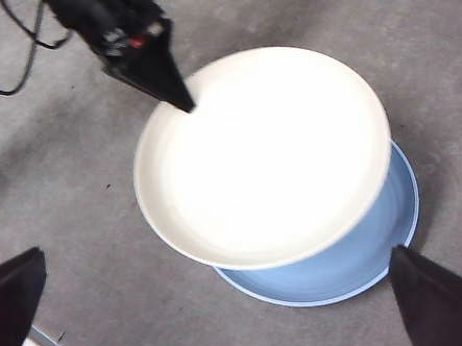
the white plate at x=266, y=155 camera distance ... 37.9 cm.
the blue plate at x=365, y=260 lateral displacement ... Right: 12.4 cm.
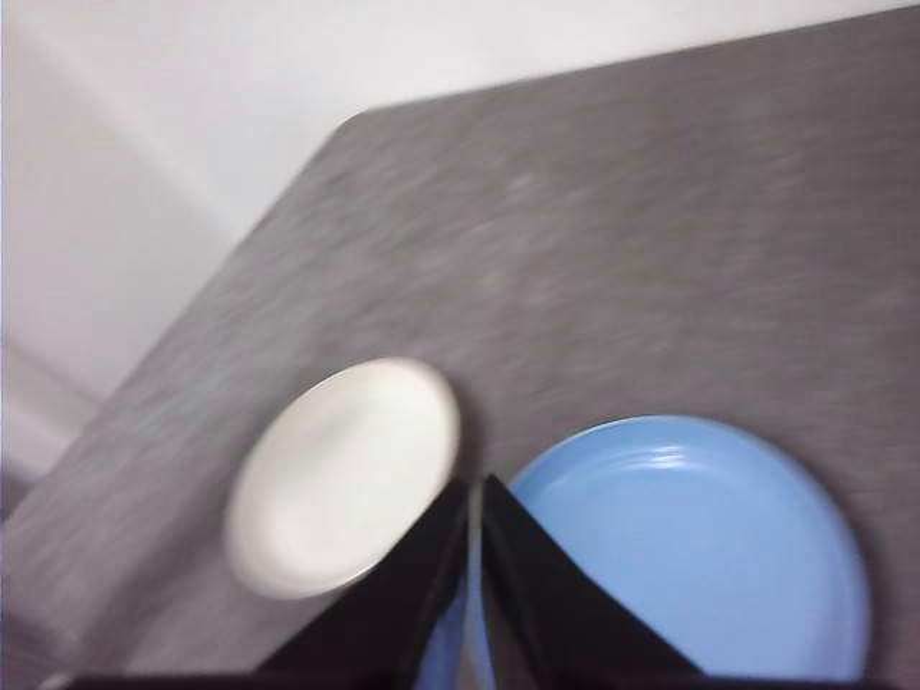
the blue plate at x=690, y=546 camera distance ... 35.8 cm.
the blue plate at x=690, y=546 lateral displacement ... Right: 12.0 cm.
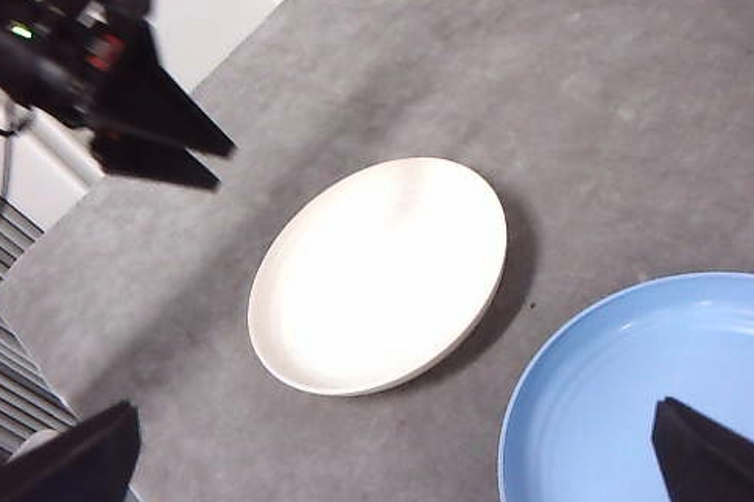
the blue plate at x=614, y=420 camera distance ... 36.8 cm.
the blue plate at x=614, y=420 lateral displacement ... Right: 11.4 cm.
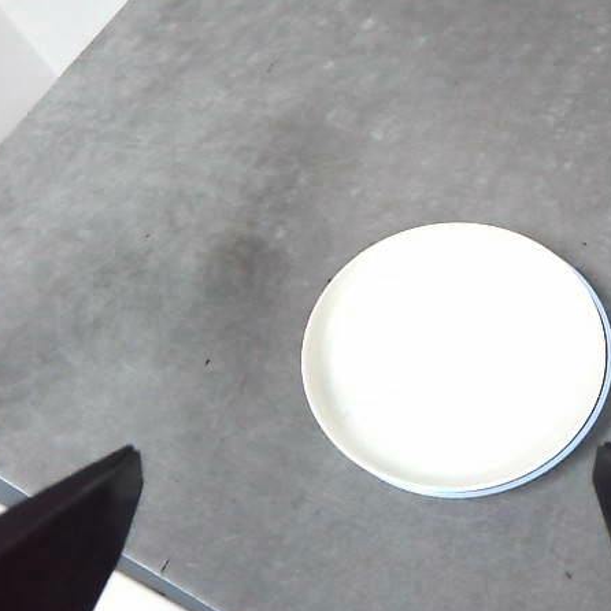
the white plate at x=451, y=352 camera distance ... 44.4 cm.
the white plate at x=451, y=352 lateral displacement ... Right: 6.0 cm.
